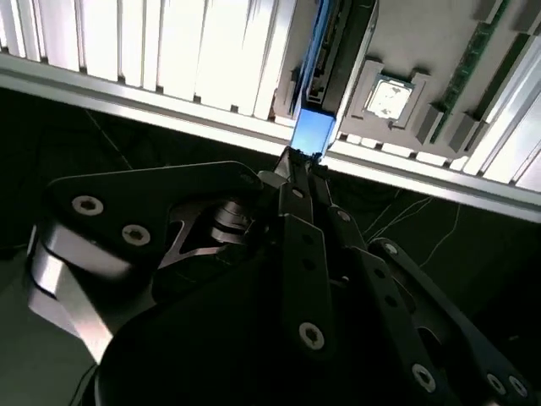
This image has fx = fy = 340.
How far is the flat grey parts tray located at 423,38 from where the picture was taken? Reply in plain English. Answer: Maybe 11.5 inches.
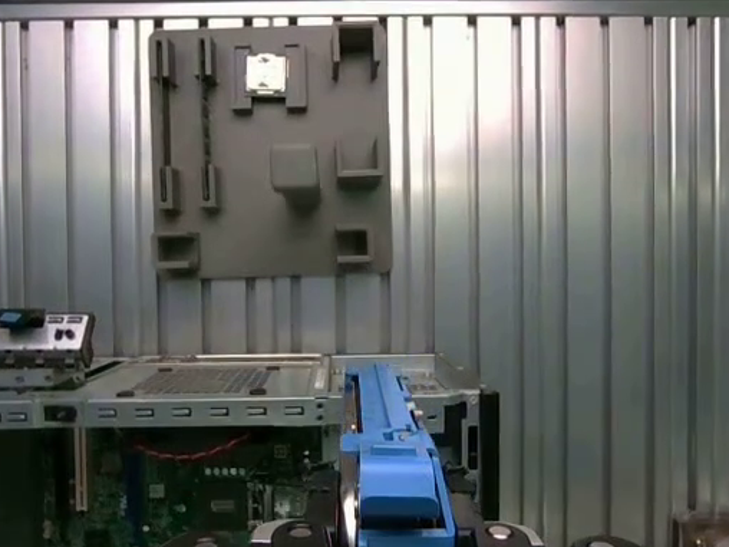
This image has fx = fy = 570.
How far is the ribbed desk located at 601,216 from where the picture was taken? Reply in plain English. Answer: Maybe 20.3 inches.
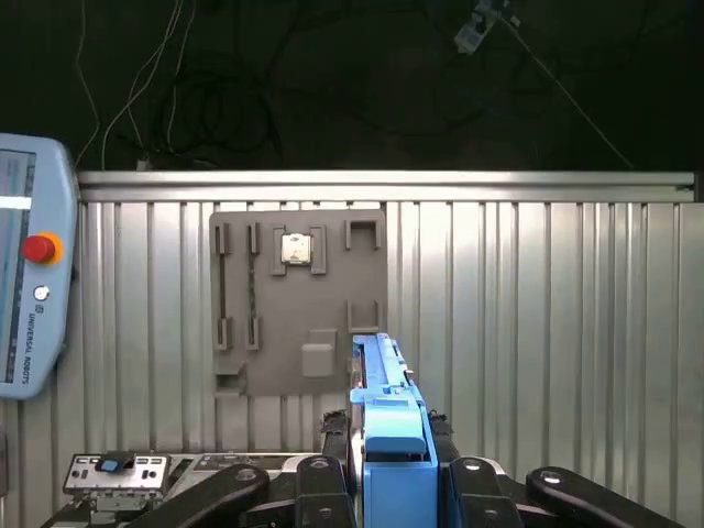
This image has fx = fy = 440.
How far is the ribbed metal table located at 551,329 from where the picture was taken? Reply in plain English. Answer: Maybe 20.7 inches.
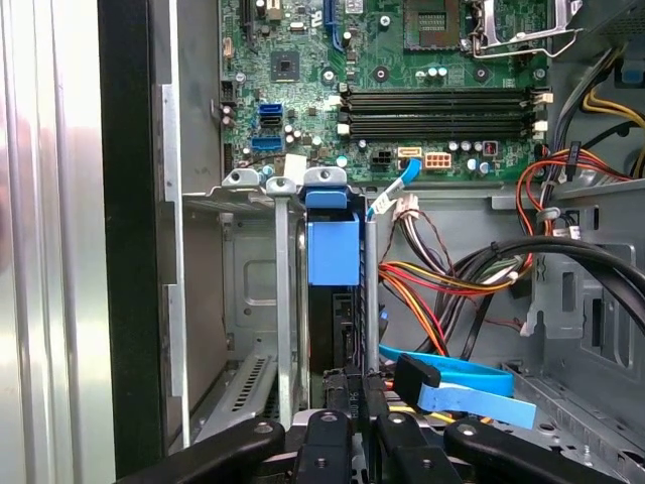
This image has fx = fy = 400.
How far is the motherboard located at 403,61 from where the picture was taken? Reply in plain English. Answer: Maybe 11.9 inches.
